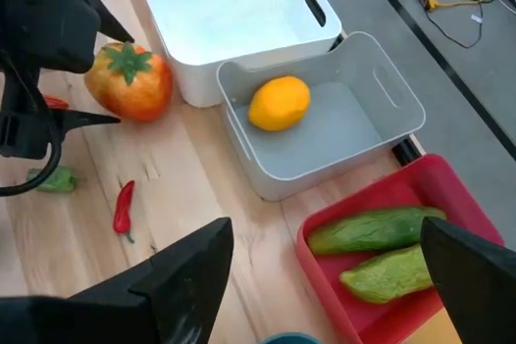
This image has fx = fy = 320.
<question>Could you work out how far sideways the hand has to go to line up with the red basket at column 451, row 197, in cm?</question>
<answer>Right: 15.5 centimeters.</answer>
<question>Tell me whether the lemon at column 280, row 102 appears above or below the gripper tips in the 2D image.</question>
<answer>Above.</answer>
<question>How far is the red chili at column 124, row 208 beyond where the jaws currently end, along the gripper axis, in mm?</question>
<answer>Roughly 178 millimeters.</answer>
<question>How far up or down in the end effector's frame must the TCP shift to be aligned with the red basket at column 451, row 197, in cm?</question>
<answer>Down: 8.4 centimeters.</answer>
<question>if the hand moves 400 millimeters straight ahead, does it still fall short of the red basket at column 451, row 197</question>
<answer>No.</answer>
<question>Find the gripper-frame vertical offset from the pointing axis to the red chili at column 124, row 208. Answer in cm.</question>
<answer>Down: 7.8 centimeters.</answer>
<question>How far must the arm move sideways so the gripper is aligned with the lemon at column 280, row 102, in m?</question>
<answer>Left: 0.030 meters.</answer>
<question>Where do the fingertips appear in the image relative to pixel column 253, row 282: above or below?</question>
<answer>Above.</answer>
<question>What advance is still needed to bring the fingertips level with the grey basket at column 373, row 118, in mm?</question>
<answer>Roughly 318 millimeters.</answer>
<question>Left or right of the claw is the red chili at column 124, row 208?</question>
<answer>Left.</answer>
